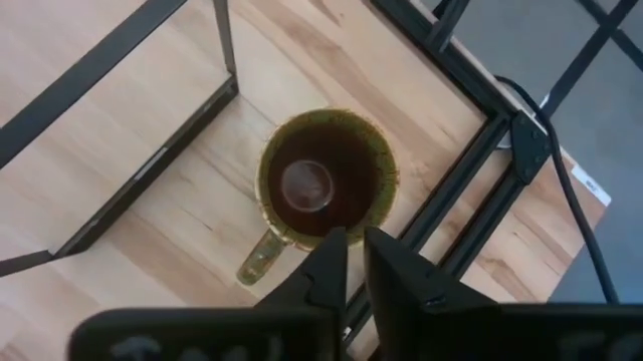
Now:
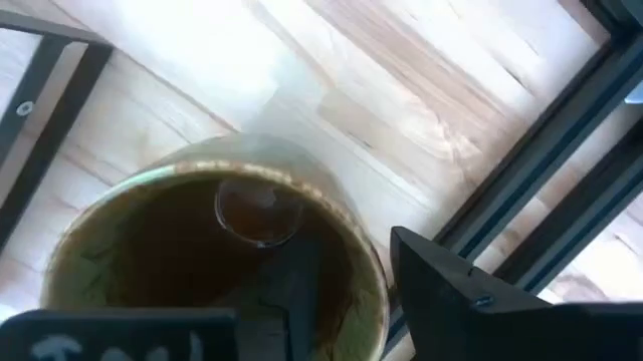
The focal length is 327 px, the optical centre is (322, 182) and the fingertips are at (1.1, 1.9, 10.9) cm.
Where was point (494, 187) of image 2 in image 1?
[439, 191]
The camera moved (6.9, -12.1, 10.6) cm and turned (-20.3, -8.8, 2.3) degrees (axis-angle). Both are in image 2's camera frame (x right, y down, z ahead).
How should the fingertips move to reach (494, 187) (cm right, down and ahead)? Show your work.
Same point in image 1: (439, 191)
Lens distortion: small
With the camera's turn undone = (439, 191) rotated by (20.3, 8.8, -2.3) degrees = (507, 60)
Parallax in y = 60 - 187 = -127 px
Pixels from centre = 60 - 182 = -122 px
Depth = (focal length * move down - pixels from centre * move ahead) / parallax = (327 * (-12.1) - (-122) * 10.6) / (-127) = (-3956.7 - (-1293.2)) / (-127) = -2663.5 / (-127) = 21.0 cm
Right of the camera ~ 11.2 cm
Down from the camera ~ 0.3 cm
Offset = (right, down, depth) - fingertips = (11.2, 0.3, 21.0) - (1.1, 1.9, 10.9) = (10.1, -1.6, 10.1) cm
Would closing now pinch that exact spot? no
